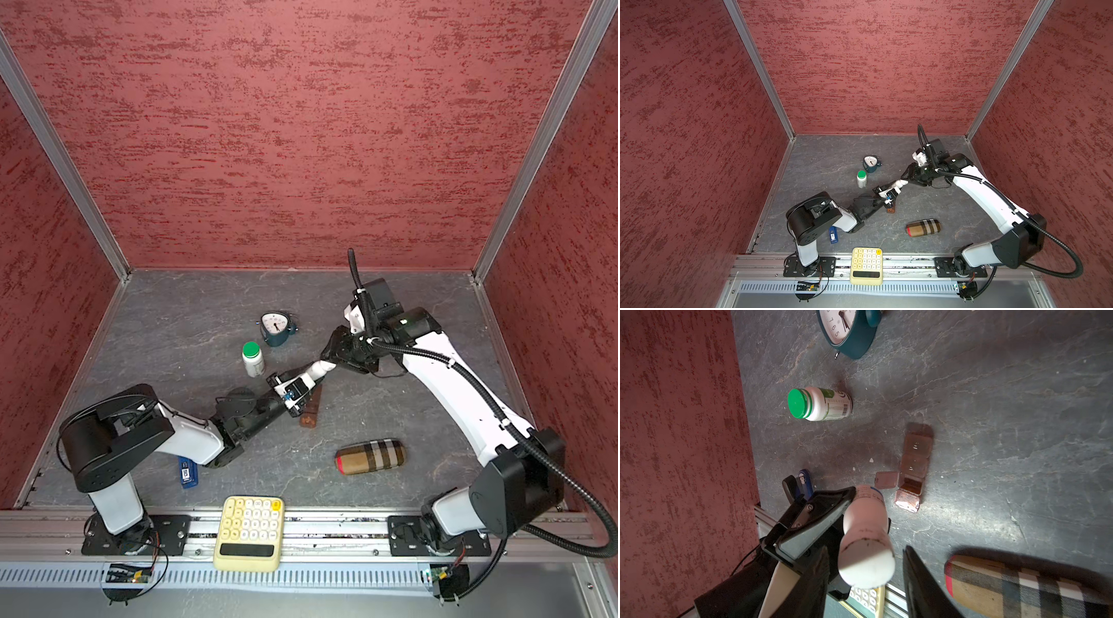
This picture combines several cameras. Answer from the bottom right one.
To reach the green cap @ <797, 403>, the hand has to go left.
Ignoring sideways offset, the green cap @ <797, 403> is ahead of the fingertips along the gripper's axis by 8.0 in.
